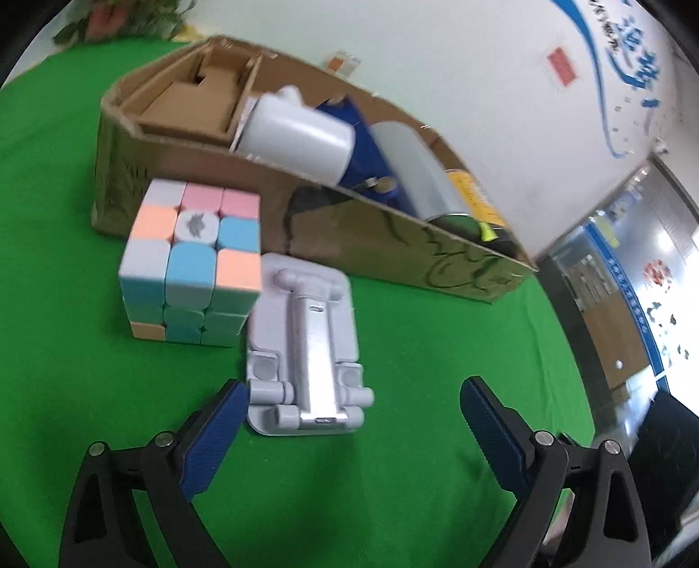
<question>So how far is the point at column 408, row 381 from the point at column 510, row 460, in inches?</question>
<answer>5.9 in.</answer>
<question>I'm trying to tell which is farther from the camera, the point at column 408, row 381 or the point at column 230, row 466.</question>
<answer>The point at column 408, row 381.</answer>
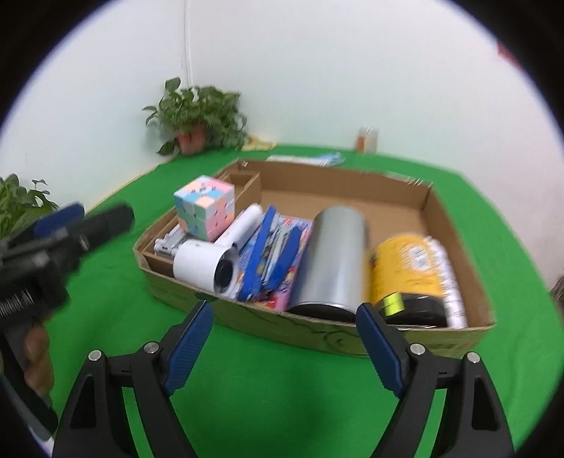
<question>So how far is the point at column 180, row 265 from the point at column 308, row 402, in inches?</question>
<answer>7.7 in.</answer>
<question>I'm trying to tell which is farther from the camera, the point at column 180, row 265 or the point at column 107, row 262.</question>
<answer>The point at column 107, row 262.</answer>
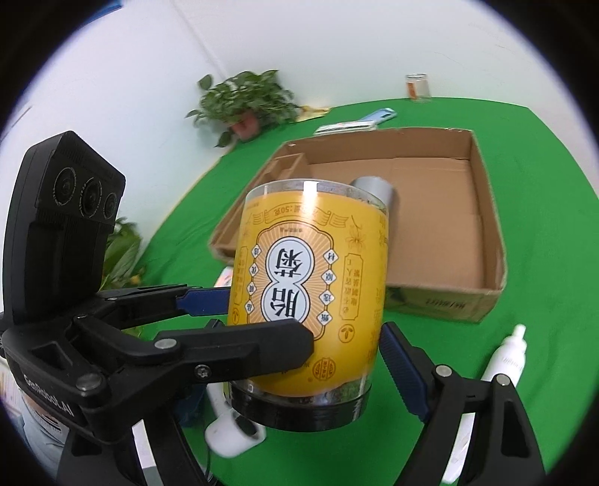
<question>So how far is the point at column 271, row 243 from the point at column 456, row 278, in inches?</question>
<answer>9.6 in.</answer>
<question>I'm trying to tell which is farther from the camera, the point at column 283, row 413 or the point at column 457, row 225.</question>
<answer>The point at column 457, row 225.</answer>
